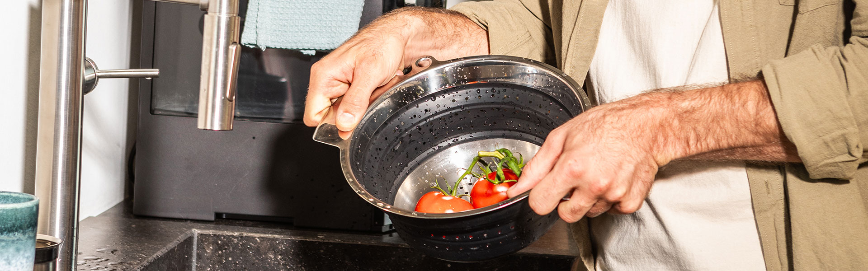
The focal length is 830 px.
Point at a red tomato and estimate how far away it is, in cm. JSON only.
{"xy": [441, 203], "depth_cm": 77.2}
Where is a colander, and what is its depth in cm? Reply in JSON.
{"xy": [449, 144], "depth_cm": 84.2}
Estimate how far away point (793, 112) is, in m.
0.627
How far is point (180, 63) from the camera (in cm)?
103.9
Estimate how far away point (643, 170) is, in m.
0.652
